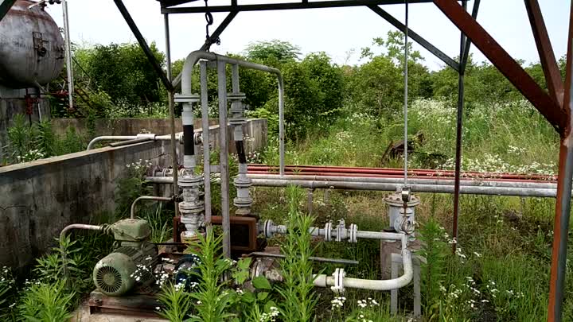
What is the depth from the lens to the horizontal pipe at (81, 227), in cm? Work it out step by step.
Edge pixels: (59, 236), (103, 226)
Actual size parallel to the image plane ≈ 38.6 cm
Apparent size = √((103 - 59)² + (236 - 226)²) = 45 px
Focal length ≈ 440 px
Depth = focal length × actual size / apparent size = 440 × 38.6 / 45 = 377.4 cm
